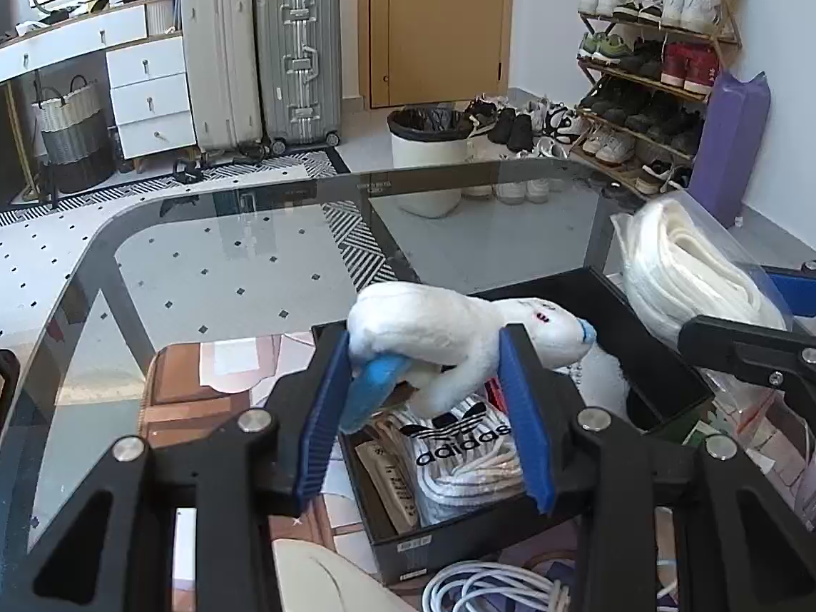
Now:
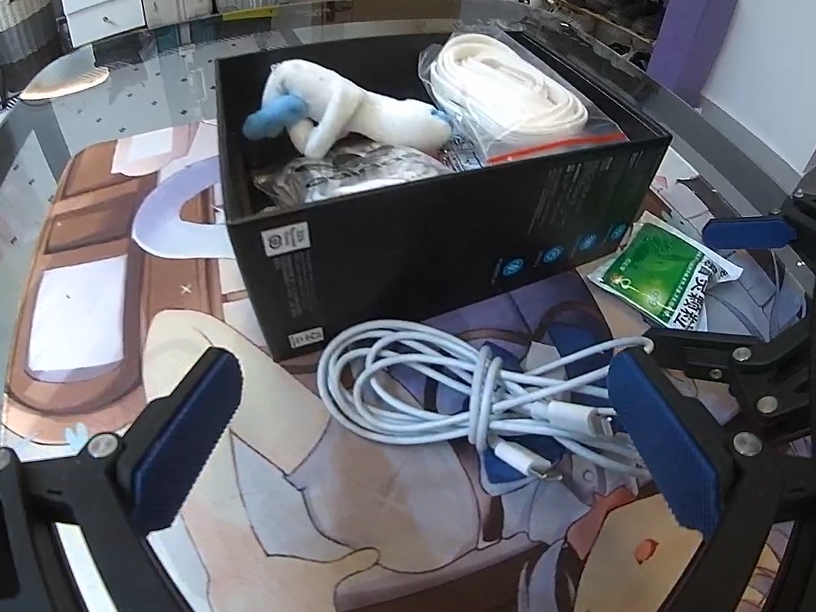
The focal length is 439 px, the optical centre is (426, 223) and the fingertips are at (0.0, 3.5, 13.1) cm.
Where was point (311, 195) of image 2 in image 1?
[423, 478]
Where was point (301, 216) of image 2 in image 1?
[429, 531]
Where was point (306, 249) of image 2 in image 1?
[427, 543]
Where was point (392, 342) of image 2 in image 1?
[484, 577]
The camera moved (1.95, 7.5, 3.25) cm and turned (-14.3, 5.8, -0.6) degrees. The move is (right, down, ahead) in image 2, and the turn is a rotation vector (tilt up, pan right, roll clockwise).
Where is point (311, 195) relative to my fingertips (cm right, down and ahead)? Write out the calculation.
Match in image 1: (423, 478)
Lens distortion: too large to triangulate
Estimated depth ≈ 14.7 cm
Right of the camera ≈ -4.0 cm
Down from the camera ≈ -0.9 cm
From the fingertips = (right, down, depth) - fingertips = (-4.0, -0.9, 14.7) - (0.0, 3.5, 13.1) = (-4.0, -4.4, 1.6) cm
Between the fingers? no
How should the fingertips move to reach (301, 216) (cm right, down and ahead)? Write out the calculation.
Match in image 1: (429, 531)
Lens distortion: too large to triangulate
Estimated depth ≈ 11.4 cm
Right of the camera = (x - centre x) · depth / focal length = (301 - 426) · 11.4 / 439 = -3.2 cm
Down from the camera = (y - centre y) · depth / focal length = (216 - 223) · 11.4 / 439 = -0.2 cm
From the fingertips = (right, down, depth) - fingertips = (-3.2, -0.2, 11.4) - (0.0, 3.5, 13.1) = (-3.2, -3.7, -1.7) cm
Between the fingers? no
